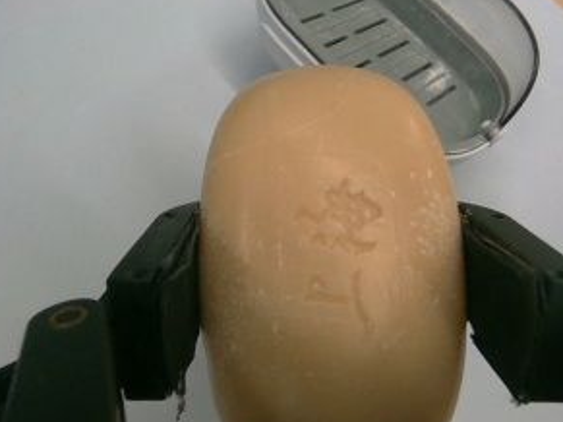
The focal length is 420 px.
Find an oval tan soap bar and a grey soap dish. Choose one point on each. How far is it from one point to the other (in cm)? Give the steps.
Oval tan soap bar: pixel (331, 273), depth ≈ 6.9 cm
Grey soap dish: pixel (432, 30), depth ≈ 20.7 cm
Difference across the image ≈ 11.7 cm
Depth difference = 20.7 - 6.9 = 13.8 cm
Distance = √(difference across the image² + depth difference²) = √(11.7² + 13.8²) = 18.1 cm
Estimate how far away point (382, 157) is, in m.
0.074
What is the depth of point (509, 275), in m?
0.071
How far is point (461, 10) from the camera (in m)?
0.198
